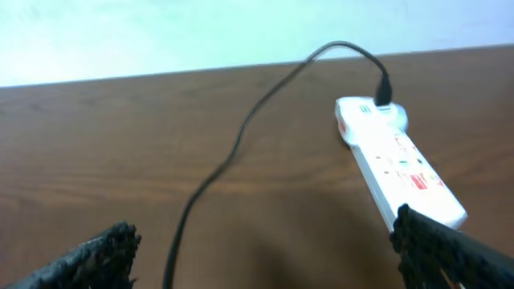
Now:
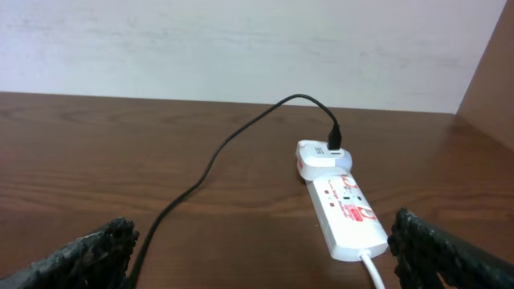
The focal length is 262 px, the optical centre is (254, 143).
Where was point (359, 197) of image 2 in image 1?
[419, 160]
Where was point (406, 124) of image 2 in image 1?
[467, 63]
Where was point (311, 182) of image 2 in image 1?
[357, 147]
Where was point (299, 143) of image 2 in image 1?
[338, 101]
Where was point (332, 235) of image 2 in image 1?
[390, 209]
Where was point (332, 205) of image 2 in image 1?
[386, 172]
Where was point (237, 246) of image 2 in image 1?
[278, 228]
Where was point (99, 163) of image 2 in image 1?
[125, 148]
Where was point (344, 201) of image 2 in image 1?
[400, 166]
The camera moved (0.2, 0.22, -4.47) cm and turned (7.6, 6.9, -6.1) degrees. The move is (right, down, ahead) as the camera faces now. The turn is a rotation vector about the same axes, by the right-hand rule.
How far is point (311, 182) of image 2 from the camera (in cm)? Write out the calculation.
In image 1: (357, 147)
Lens distortion: small
With the camera's turn undone = (357, 147) rotated by (-7.6, -6.9, 6.1) degrees = (320, 190)
Shift in x = 320 − 311 = 9 px, too small to triangulate
Depth by eye ≈ 35.4 cm
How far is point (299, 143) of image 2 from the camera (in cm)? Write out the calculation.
In image 1: (338, 101)
Lens distortion: small
With the camera's turn undone = (338, 101) rotated by (-7.6, -6.9, 6.1) degrees = (306, 144)
Shift in x = 306 − 299 = 7 px, too small to triangulate
Depth by eye ≈ 40.1 cm
